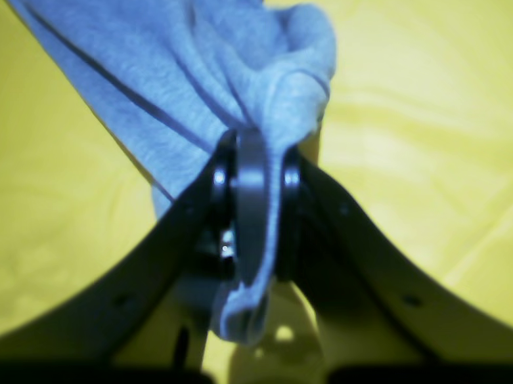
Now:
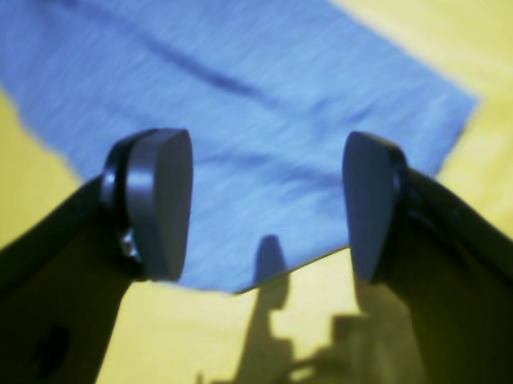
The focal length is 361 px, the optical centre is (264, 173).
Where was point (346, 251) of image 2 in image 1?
hidden
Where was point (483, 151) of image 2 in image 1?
[492, 187]
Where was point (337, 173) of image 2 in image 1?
hidden
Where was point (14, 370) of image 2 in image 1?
on the gripper
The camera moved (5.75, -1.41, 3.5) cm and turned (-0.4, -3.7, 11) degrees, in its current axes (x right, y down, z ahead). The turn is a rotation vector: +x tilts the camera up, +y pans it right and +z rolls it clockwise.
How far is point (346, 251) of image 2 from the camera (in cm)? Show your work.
In image 1: hidden, so can't triangulate
Depth by eye ≈ 26.9 cm
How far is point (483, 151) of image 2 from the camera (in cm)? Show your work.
In image 1: (492, 187)
Lens distortion: small
Without the rotation = (492, 187) rotated by (0.4, 3.7, -11) degrees = (524, 137)
Shift in x = 524 − 483 = 41 px
Pixels from centre = 524 − 264 = 260 px
Depth = (focal length × move right − pixels from centre × move ahead) ÷ shift = (361 × 5.75 − 260 × 3.5) ÷ 41 = (2075.75 − 910) ÷ 41 = 1165.75 ÷ 41 = 28.4 cm
